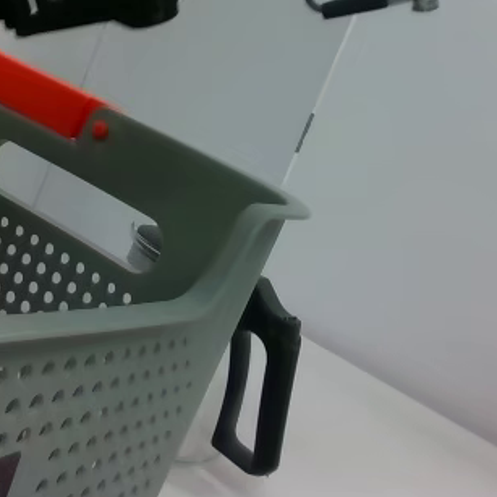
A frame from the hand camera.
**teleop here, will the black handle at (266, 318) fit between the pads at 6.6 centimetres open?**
Yes.

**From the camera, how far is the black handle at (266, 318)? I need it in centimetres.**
Roughly 55.8 centimetres from the viewpoint.

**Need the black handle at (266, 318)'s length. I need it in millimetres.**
I'd guess 100 millimetres.

